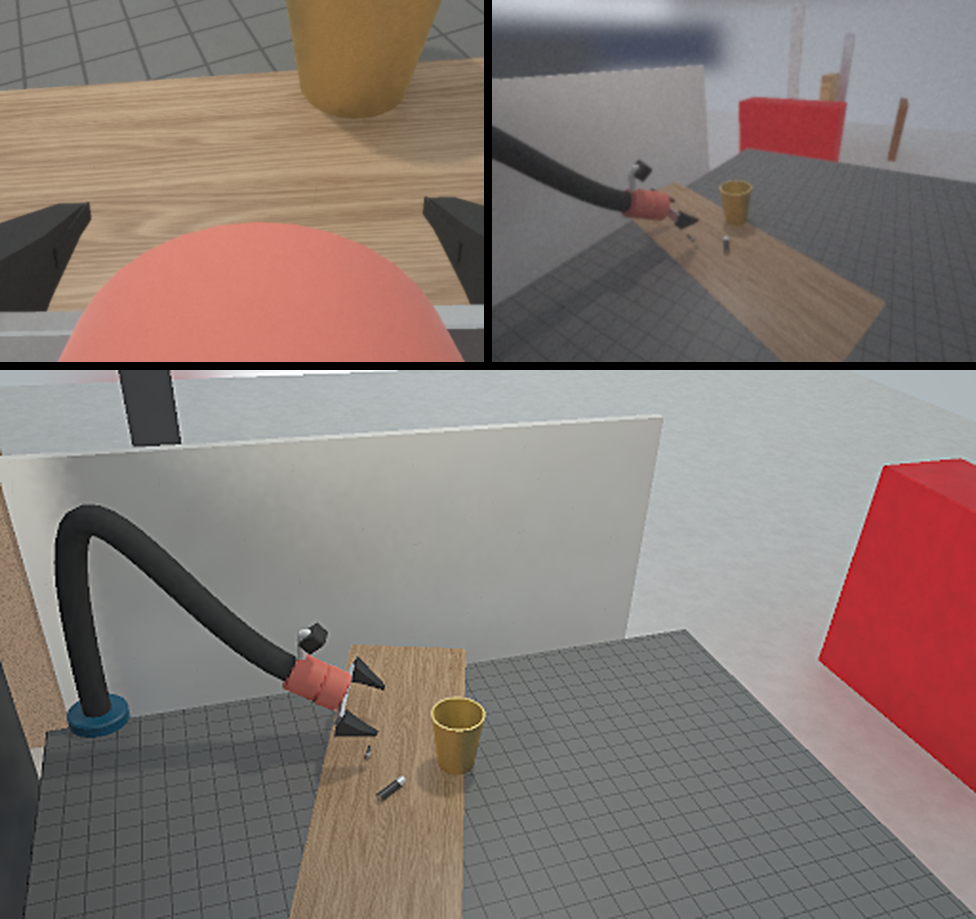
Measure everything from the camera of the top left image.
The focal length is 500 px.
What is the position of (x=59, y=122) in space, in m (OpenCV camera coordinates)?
(-0.095, -0.030, 0.263)

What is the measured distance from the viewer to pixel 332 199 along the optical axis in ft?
0.713

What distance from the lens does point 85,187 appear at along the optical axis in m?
0.234

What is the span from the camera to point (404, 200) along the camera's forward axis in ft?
0.700

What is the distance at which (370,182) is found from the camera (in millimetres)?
221

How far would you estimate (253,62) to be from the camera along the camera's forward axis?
28.1 centimetres

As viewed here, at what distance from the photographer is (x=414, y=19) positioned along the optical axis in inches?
7.76

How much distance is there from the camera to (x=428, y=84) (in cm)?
25.7

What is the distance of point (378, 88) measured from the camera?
0.228 metres

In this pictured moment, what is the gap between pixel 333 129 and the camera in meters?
0.243
